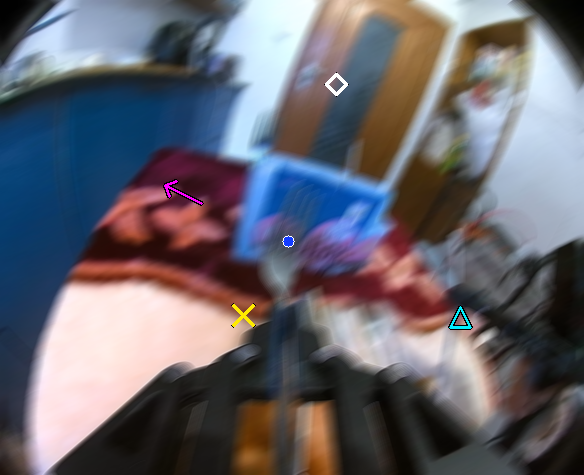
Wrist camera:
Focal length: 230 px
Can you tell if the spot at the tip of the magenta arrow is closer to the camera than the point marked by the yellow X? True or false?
false
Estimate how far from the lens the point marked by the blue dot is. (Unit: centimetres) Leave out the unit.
13.8
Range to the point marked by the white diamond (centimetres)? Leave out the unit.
111.4
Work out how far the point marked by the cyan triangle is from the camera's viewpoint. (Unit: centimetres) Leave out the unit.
30.9
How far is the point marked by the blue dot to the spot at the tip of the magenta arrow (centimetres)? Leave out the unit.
28.5
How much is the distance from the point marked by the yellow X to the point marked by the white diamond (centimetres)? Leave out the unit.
147.6
